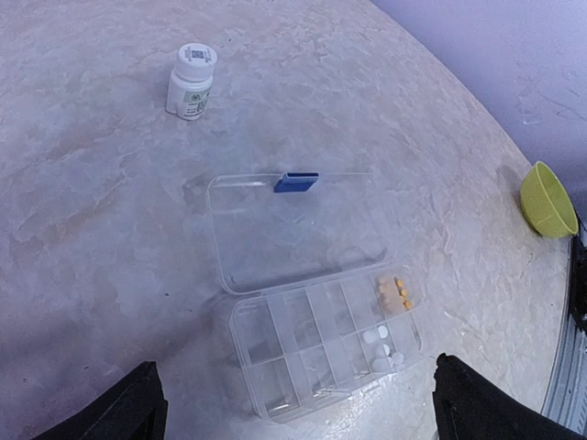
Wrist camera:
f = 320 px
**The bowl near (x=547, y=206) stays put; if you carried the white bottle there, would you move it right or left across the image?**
right

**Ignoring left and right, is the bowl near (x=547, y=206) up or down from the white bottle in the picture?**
down

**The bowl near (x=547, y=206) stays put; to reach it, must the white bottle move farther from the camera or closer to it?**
farther

